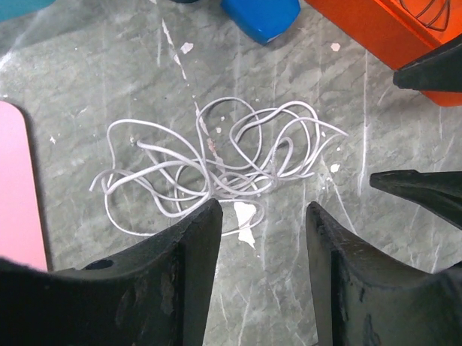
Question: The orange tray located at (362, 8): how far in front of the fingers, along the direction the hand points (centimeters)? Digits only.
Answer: 13.9

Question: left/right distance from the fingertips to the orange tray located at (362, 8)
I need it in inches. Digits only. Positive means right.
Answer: 2.5

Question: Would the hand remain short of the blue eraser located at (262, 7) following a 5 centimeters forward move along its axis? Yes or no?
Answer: Yes

